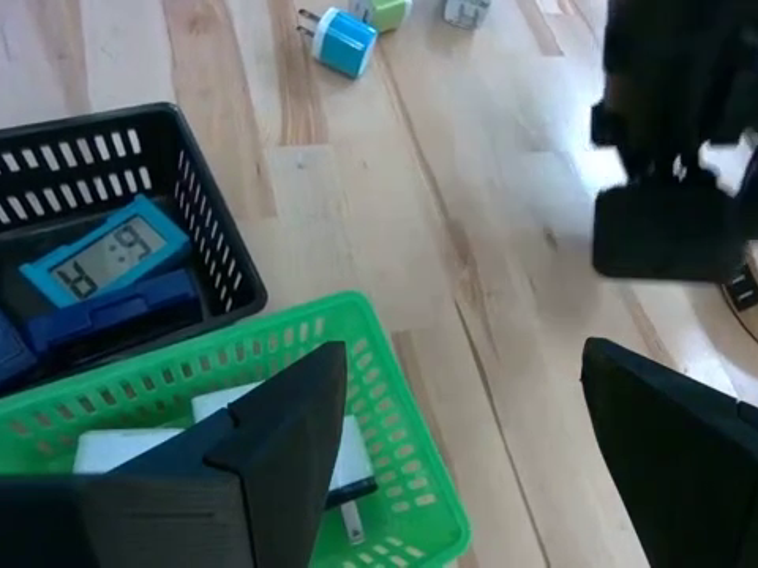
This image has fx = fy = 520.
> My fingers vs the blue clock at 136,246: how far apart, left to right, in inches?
5.9 inches left
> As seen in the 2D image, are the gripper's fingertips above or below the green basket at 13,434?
above
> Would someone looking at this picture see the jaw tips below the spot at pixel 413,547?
no
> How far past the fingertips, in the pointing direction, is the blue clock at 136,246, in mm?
around 138 millimetres
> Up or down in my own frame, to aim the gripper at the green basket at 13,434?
down
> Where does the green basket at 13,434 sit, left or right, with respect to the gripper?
left
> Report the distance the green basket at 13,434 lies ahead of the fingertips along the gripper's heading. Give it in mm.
around 50 millimetres
